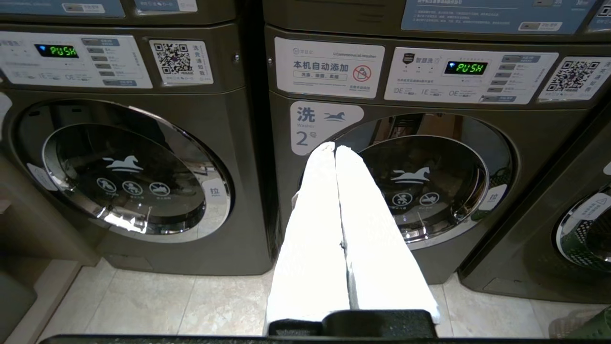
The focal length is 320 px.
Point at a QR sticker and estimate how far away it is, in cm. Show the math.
Location: (181, 55)
Opposite edges: (156, 61), (209, 62)
Size in pixels = sqrt((209 - 156)**2 + (62 - 61)**2) = 53 px
Real size ~ 9.9 cm
Distance = focal length * real size / size in pixels = 320 * 9.9 / 53 = 59.8 cm
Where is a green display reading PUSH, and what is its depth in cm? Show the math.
Location: (49, 50)
Opposite edges: (37, 50), (76, 52)
Size in pixels = sqrt((76 - 37)**2 + (52 - 50)**2) = 39 px
Real size ~ 7.4 cm
Distance = focal length * real size / size in pixels = 320 * 7.4 / 39 = 60.7 cm
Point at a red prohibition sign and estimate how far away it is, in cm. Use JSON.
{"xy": [361, 73], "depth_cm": 58.5}
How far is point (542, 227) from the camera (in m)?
0.91
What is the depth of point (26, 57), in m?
0.60
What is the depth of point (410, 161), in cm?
77.5
